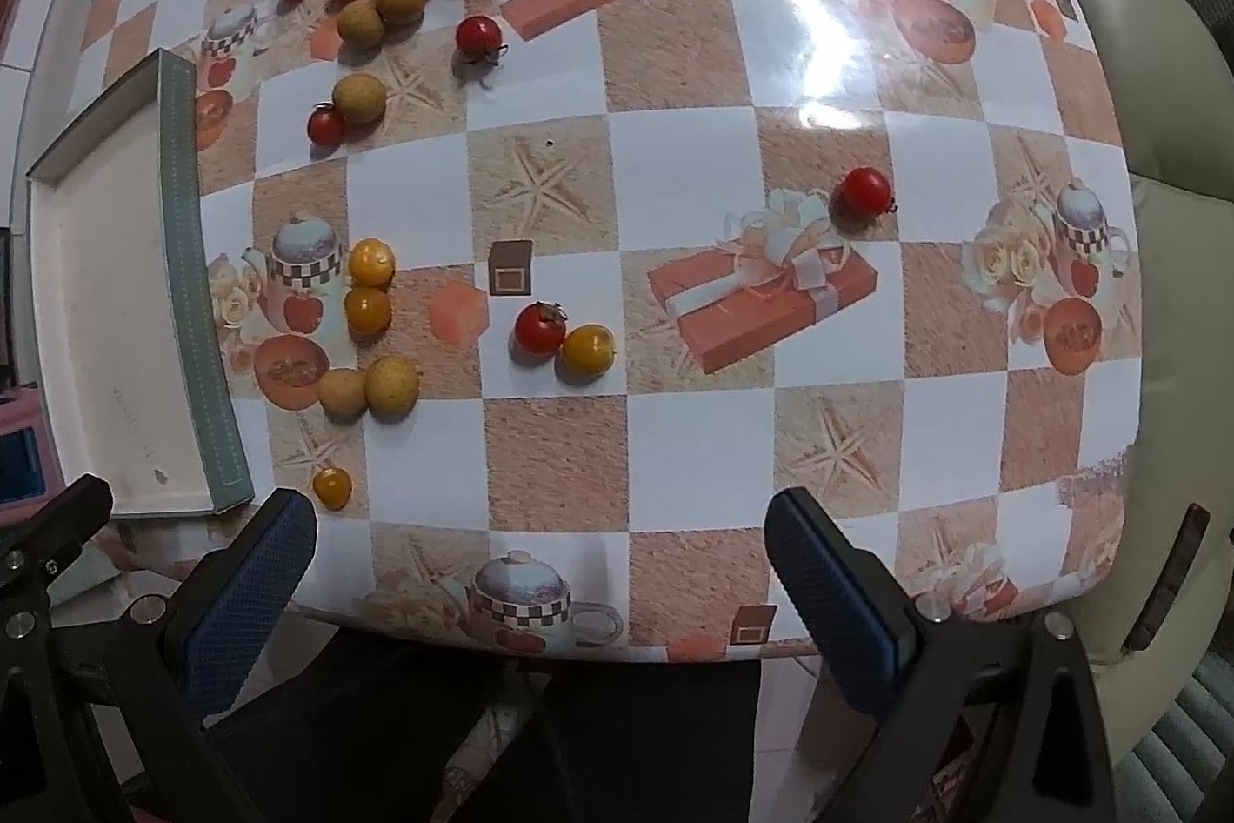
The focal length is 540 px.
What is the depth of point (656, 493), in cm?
23.2
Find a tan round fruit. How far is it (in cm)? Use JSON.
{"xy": [360, 28], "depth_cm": 22.6}
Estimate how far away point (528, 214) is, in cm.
23.7
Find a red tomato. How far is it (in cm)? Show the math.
Pixel: (539, 326)
Edge pixels: (540, 302), (540, 355)
Size in the image = 355 - 302 = 53 px
Actual size ≈ 2.2 cm
Depth = focal length * actual size / size in the image = 540 * 2.2 / 53 = 22.4 cm
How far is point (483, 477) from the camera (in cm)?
24.9
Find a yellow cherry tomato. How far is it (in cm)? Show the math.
Pixel: (587, 350)
Edge pixels: (561, 350), (615, 350)
Size in the image = 615 - 561 = 54 px
Actual size ≈ 2.2 cm
Depth = focal length * actual size / size in the image = 540 * 2.2 / 54 = 22.0 cm
